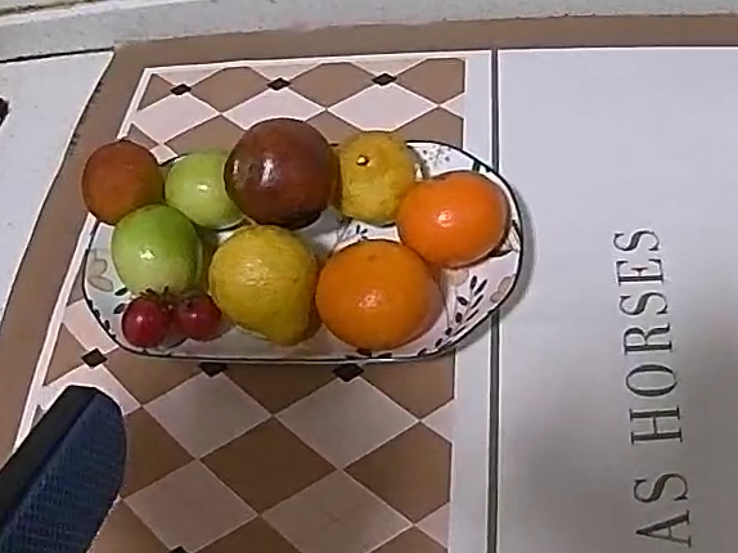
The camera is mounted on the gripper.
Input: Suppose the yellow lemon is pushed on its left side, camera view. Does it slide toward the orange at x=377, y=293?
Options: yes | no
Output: yes
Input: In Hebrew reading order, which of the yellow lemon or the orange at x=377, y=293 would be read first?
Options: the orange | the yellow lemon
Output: the orange
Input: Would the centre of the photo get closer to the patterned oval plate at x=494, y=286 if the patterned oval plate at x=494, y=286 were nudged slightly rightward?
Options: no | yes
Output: no
